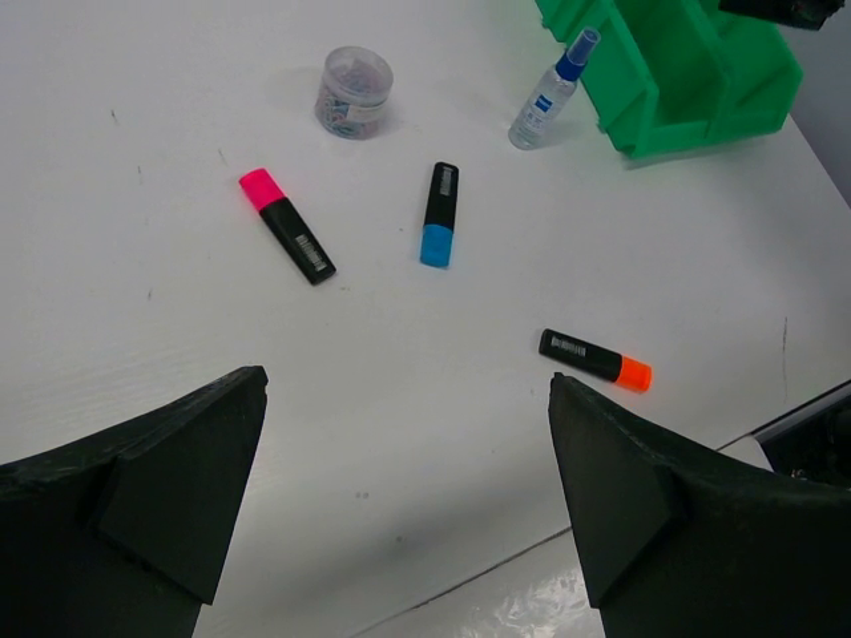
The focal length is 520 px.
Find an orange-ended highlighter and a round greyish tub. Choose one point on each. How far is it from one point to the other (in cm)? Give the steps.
Orange-ended highlighter: at (595, 359), depth ≈ 45.1 cm
Round greyish tub: at (354, 91), depth ≈ 43.1 cm
Difference in the image plane ≈ 30.4 cm
Depth difference = 45.1 - 43.1 = 2.0 cm
Distance = √(difference in the image plane² + depth difference²) = √(30.4² + 2.0²) = 30.5 cm
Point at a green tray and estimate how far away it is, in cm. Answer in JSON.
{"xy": [693, 80], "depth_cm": 57.8}
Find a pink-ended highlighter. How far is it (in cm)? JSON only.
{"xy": [286, 223], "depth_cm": 41.0}
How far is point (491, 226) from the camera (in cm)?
48.6
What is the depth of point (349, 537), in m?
0.36
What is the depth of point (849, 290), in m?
0.61
